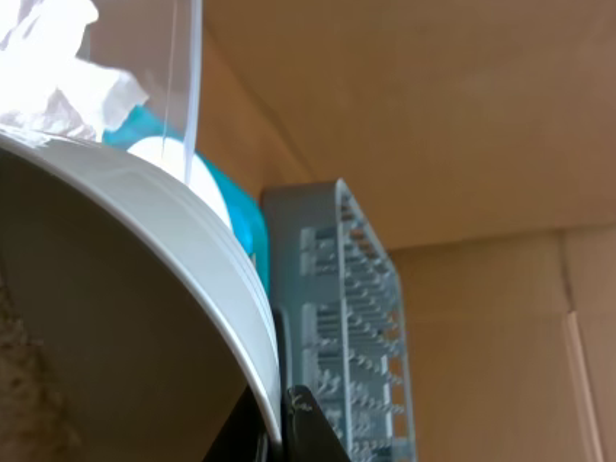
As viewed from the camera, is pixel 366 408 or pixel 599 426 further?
pixel 599 426

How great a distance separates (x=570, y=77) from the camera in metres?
0.628

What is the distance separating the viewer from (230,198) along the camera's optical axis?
501mm

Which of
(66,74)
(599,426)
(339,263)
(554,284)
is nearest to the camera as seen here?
(66,74)

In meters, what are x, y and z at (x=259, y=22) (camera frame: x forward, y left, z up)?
(0.531, 0.055, 0.235)

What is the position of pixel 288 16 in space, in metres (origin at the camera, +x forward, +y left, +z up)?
(0.523, 0.022, 0.237)

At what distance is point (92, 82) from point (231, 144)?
293mm

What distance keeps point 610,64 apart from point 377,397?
621 millimetres

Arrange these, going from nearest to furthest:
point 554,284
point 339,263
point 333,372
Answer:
1. point 333,372
2. point 339,263
3. point 554,284

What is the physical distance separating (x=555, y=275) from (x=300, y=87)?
0.817 m

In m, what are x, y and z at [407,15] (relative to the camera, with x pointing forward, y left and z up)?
(0.527, -0.108, 0.237)

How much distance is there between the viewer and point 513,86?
644 millimetres

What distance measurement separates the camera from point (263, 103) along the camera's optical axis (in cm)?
66.8

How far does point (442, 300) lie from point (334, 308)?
0.730m

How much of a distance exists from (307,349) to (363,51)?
0.360 metres

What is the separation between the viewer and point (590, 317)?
107.5cm

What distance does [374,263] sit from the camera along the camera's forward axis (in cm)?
87.7

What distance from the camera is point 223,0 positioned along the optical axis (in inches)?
19.74

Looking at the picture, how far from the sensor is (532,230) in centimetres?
112.1

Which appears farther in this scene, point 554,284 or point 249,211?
point 554,284

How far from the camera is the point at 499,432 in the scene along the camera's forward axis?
107.1 cm

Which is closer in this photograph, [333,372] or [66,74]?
[66,74]

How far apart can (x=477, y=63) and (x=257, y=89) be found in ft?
0.921
